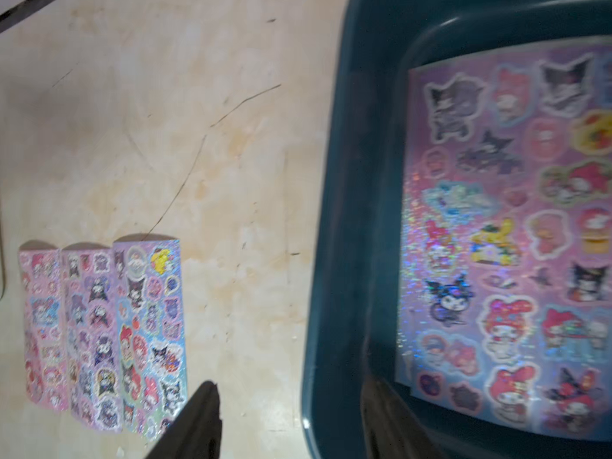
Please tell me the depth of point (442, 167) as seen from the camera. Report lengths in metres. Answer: ~0.161 m
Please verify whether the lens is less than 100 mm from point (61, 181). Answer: no
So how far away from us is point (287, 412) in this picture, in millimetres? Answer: ~210 mm
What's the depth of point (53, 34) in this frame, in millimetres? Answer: ~303 mm
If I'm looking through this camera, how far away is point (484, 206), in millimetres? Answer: ~152 mm
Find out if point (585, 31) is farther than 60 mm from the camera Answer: yes
